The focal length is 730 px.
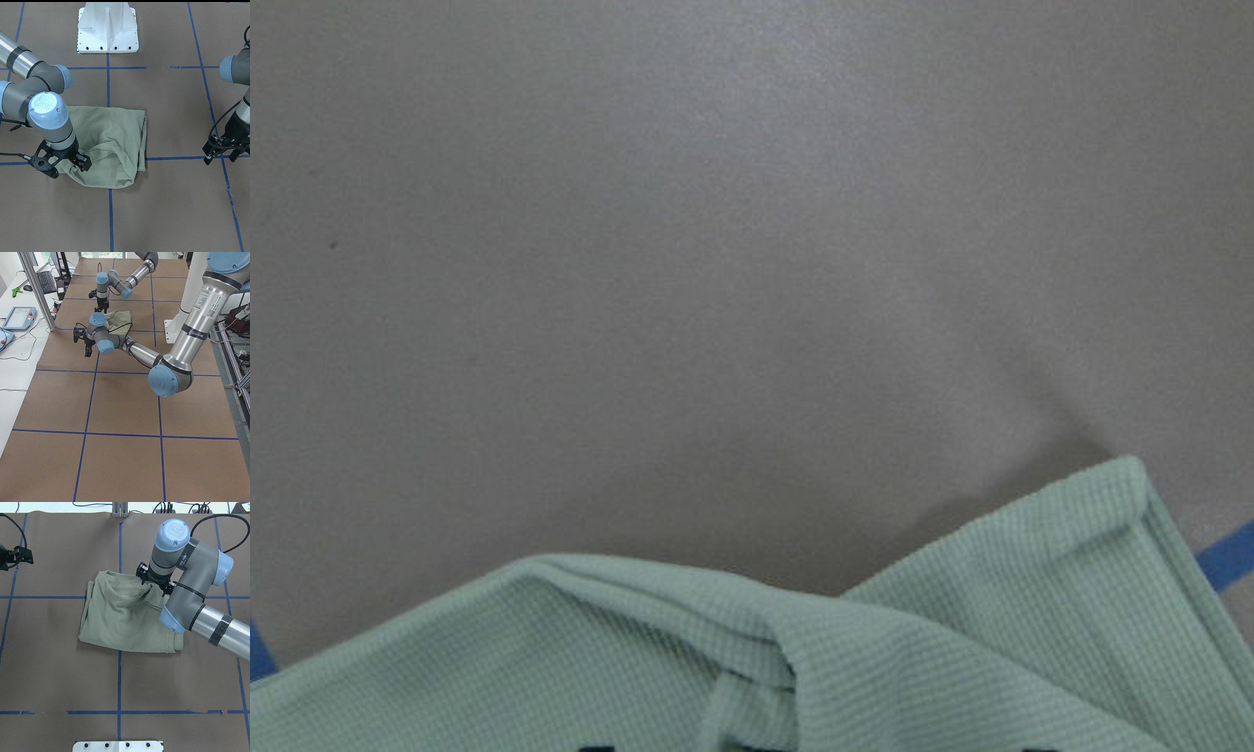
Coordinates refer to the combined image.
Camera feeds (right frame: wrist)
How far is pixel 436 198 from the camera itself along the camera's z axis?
194mm

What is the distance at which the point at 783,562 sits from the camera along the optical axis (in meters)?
0.178

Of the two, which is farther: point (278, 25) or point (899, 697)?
point (278, 25)

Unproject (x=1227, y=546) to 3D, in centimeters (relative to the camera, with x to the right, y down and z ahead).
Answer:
(11.2, 4.1, 17.1)

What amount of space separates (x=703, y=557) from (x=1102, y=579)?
0.306ft

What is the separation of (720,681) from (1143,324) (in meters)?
0.133

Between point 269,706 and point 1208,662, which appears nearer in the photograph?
point 1208,662

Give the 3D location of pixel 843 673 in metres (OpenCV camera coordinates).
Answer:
(0.019, 0.065, 0.156)

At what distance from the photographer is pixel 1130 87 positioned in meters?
0.181

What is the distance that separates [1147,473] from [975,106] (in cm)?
10.0

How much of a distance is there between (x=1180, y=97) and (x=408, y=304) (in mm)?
204

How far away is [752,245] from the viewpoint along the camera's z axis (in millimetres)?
186

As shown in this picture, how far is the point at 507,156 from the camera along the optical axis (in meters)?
0.193

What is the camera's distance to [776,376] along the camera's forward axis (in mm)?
182

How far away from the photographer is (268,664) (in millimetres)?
188

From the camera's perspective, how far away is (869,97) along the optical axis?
186 millimetres

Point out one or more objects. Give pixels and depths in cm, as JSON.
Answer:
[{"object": "shirt", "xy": [767, 676], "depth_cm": 16.8}]
